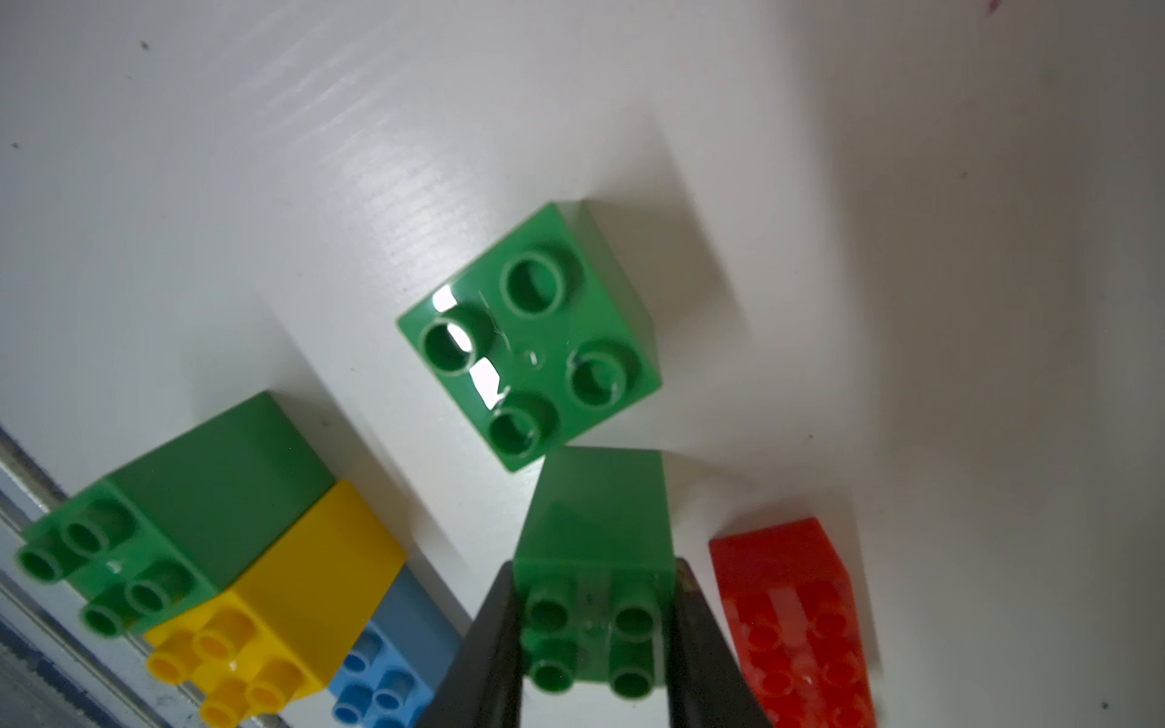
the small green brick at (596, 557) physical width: 31mm
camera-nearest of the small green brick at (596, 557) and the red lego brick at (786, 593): the small green brick
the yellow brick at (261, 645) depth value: 92mm
